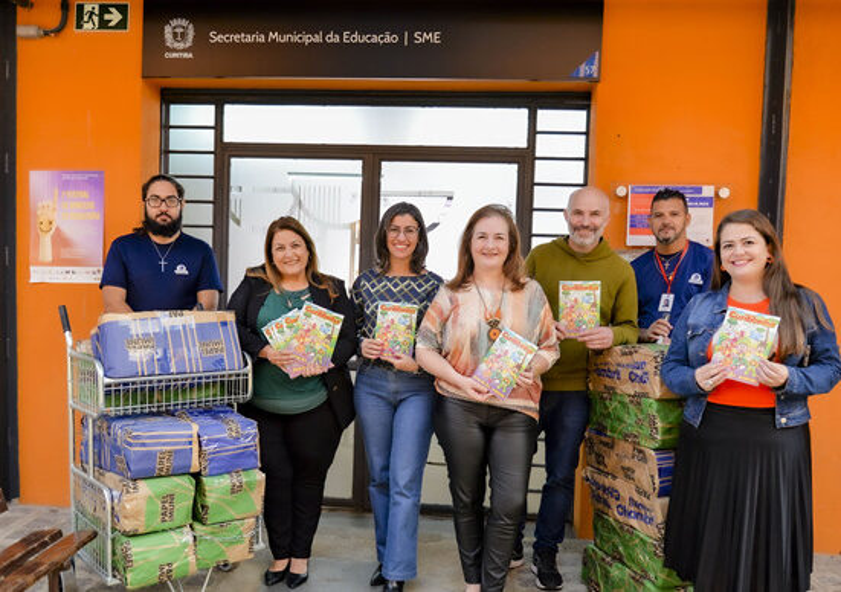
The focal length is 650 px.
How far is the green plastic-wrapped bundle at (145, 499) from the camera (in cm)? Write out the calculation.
Endpoints: (96, 477), (195, 483)
Physical span ≈ 39.8 cm
Span in the image = √((195 − 96)² + (483 − 477)²) = 99 px
Depth = focal length × physical span / span in the image = 650 × 39.8 / 99 = 261.3 cm
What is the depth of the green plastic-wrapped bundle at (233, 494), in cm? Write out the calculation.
Endpoints: (194, 501), (264, 492)
Physical span ≈ 29.5 cm
Span in the image = √((264 − 194)² + (501 − 492)²) = 71 px
Depth = focal length × physical span / span in the image = 650 × 29.5 / 71 = 270.1 cm
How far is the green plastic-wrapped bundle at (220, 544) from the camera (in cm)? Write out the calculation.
Endpoints: (193, 540), (255, 540)
Physical span ≈ 26.1 cm
Span in the image = 255 − 193 = 62 px
Depth = focal length × physical span / span in the image = 650 × 26.1 / 62 = 273.6 cm
